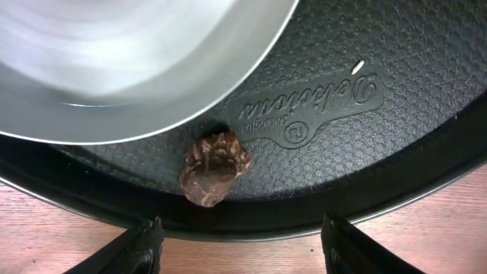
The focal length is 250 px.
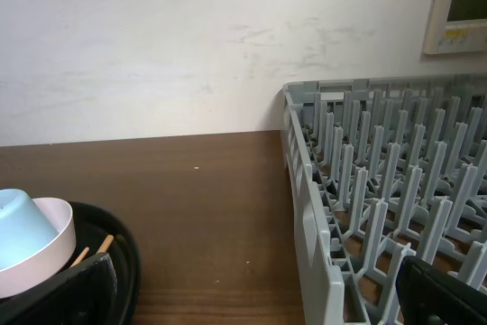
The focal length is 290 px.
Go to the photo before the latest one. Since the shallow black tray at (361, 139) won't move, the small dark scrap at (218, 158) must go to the right in the image to meet it.
